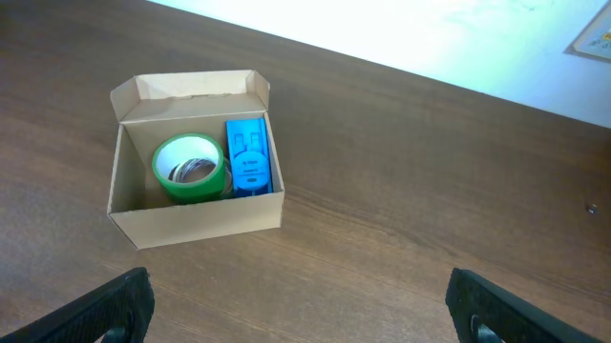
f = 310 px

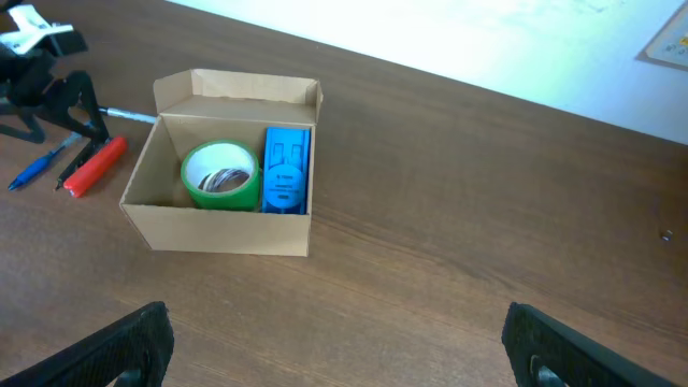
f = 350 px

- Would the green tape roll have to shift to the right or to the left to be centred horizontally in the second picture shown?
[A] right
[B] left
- [A]
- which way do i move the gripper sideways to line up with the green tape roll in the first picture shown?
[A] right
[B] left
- [B]
